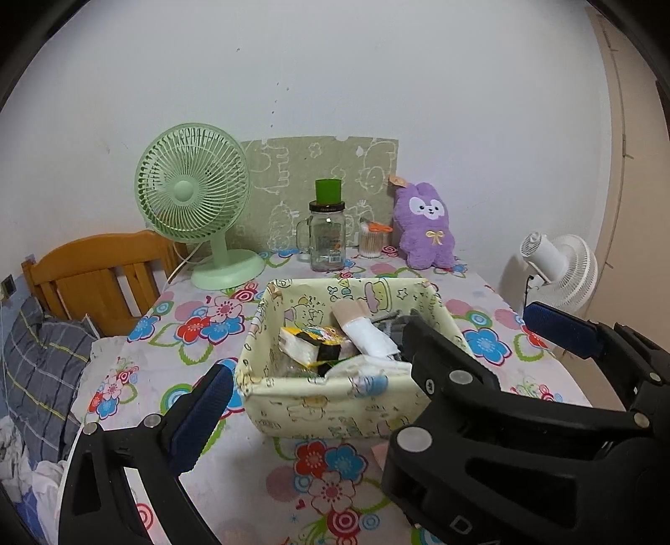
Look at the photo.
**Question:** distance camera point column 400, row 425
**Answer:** 21.7 cm.

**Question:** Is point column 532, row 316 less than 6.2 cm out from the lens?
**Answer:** No.

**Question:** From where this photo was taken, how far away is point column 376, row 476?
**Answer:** 19.3 cm.

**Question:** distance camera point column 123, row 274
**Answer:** 59.7 cm.

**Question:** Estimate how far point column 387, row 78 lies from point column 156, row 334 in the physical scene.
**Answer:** 73.5 cm.

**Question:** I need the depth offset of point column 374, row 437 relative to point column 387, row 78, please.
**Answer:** -22.5 cm.

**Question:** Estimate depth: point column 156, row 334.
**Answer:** 35.5 cm.

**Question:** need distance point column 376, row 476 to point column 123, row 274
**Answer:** 84.1 cm.

